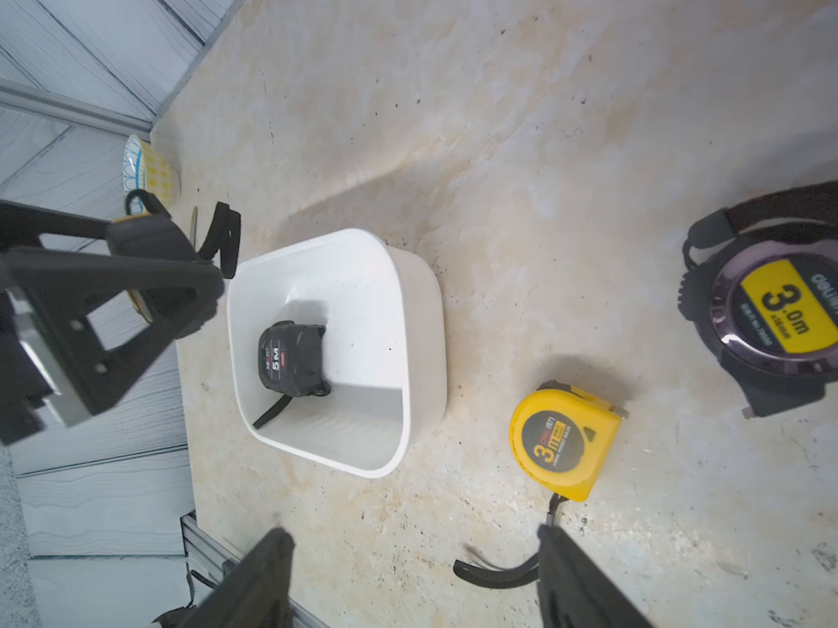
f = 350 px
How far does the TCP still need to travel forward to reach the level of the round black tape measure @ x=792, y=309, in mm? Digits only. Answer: 62
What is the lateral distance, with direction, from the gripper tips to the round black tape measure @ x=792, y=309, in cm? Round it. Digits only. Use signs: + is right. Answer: 14
